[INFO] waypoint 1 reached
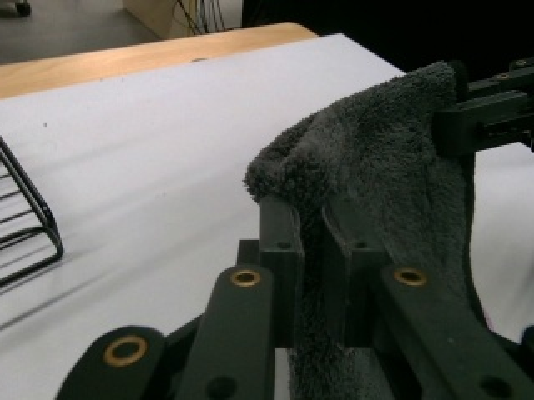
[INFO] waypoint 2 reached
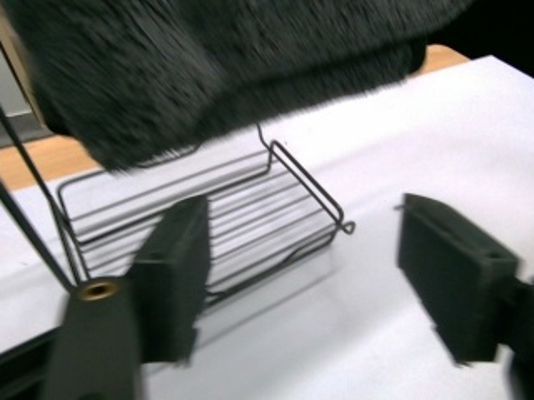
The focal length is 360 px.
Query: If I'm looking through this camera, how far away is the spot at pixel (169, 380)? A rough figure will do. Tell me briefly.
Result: Its depth is about 241 millimetres.
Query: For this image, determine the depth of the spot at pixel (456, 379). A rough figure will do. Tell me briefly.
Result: I'd say 260 millimetres.
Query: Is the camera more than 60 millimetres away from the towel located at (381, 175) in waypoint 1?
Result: yes
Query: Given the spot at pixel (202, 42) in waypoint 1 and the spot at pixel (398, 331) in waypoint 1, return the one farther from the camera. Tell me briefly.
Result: I'd go with the spot at pixel (202, 42) in waypoint 1.
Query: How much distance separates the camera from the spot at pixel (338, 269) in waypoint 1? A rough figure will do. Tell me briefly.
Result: Estimated at 83 millimetres.
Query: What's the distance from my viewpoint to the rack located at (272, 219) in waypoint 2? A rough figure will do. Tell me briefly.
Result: Close to 345 millimetres.
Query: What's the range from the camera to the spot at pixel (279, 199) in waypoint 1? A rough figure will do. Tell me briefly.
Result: I'd estimate 99 millimetres.
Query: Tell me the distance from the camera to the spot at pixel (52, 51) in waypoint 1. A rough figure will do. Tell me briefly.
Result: Approximately 1460 millimetres.
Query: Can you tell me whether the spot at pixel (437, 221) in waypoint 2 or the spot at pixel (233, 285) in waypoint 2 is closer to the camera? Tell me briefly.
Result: Closer: the spot at pixel (437, 221) in waypoint 2
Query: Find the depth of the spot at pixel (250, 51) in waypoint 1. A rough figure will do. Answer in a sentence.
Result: The spot at pixel (250, 51) in waypoint 1 sits about 492 millimetres away.
